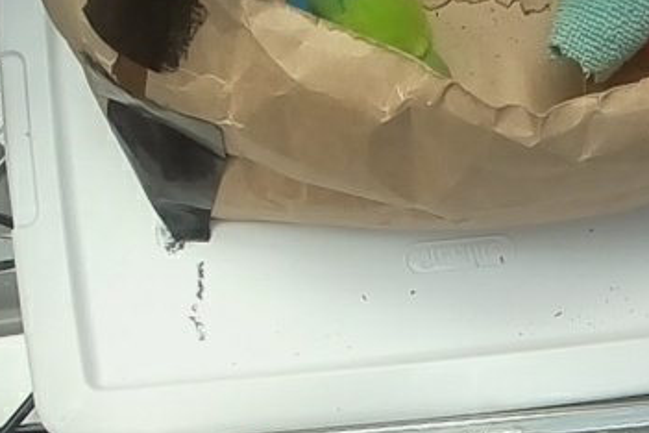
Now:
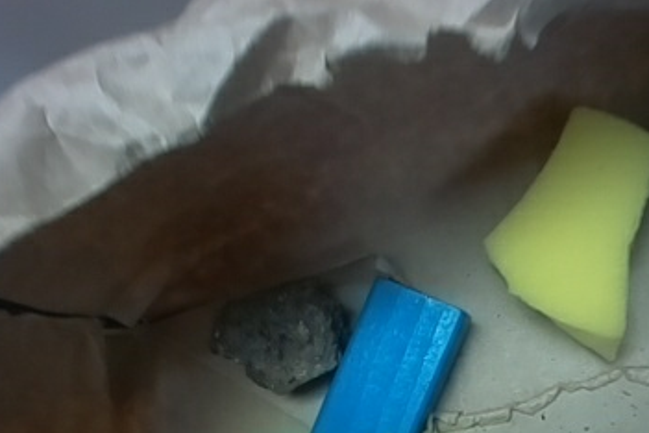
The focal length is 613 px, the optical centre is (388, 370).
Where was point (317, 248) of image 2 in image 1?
out of view
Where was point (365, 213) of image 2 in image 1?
out of view
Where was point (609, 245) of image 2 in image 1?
out of view
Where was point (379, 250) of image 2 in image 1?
out of view
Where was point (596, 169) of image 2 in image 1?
out of view
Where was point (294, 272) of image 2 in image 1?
out of view
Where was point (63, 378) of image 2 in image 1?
out of view
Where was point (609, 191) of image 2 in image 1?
out of view
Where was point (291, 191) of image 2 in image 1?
out of view
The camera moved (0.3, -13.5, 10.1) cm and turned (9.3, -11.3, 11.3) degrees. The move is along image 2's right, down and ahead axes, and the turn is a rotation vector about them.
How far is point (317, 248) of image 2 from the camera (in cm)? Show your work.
In image 1: out of view, so can't triangulate
Depth ≈ 18.9 cm
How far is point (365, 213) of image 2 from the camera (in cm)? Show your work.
In image 1: out of view, so can't triangulate
Depth ≈ 18.6 cm
